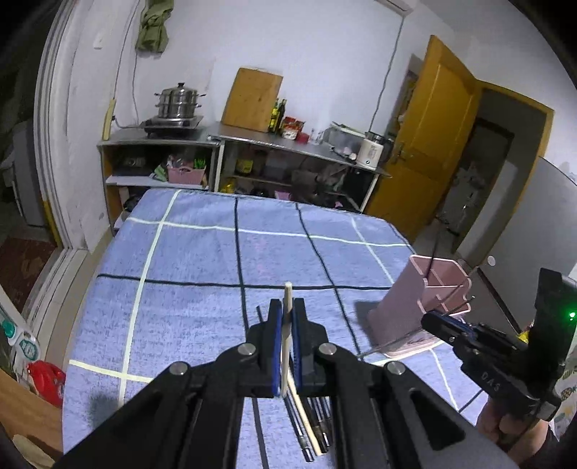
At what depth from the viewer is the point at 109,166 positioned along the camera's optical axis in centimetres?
93.8

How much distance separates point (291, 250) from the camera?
1.467 feet

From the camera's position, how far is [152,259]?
0.327 metres

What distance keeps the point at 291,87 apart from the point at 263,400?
1.664 meters

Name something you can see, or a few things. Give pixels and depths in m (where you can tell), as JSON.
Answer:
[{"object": "pink utensil holder", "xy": [415, 307], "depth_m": 0.261}, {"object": "pale wooden chopstick", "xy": [287, 343]}, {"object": "blue checked cloth", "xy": [188, 260], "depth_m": 0.352}]

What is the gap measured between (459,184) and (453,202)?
0.357 m

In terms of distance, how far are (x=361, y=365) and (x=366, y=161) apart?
1.419 metres

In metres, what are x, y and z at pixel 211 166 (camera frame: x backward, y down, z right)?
(-1.096, -0.436, -0.399)

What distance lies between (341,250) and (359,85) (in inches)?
60.63

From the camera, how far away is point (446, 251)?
8.118 feet

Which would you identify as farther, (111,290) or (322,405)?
(111,290)

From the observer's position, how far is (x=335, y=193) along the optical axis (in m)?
1.642

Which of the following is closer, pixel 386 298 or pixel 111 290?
pixel 111 290

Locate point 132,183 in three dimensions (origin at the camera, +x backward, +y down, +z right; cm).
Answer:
(-102.0, -36.9, -87.6)

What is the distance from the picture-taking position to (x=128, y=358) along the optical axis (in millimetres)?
197

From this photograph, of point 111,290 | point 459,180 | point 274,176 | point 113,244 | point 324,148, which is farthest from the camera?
point 459,180

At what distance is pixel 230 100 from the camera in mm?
1219

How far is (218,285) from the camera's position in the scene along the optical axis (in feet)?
1.086
